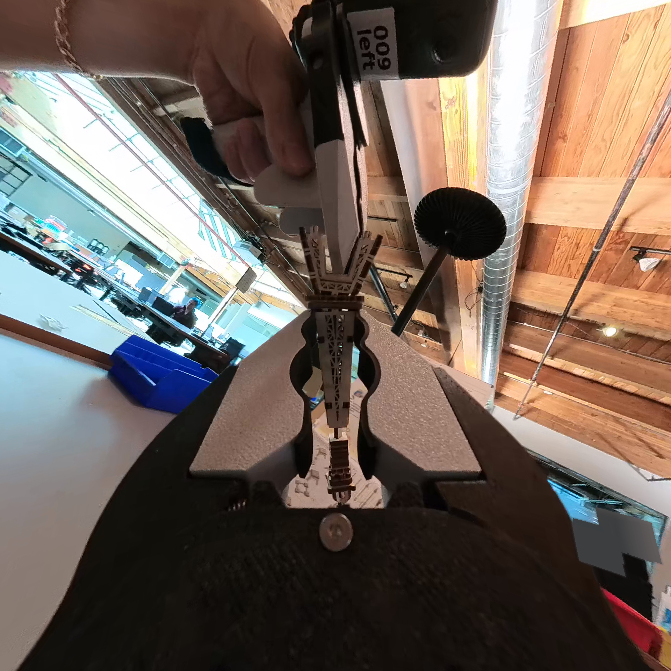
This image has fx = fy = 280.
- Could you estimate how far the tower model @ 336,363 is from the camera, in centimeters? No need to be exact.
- Maybe 14 centimeters.
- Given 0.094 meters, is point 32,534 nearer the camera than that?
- Nope.
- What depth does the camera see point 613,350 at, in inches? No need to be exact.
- 147 inches, roughly.
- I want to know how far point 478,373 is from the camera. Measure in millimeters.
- Roughly 4930 millimeters.
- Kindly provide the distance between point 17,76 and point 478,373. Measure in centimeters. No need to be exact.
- That's roughly 815 centimeters.
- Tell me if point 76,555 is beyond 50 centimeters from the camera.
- Nope.
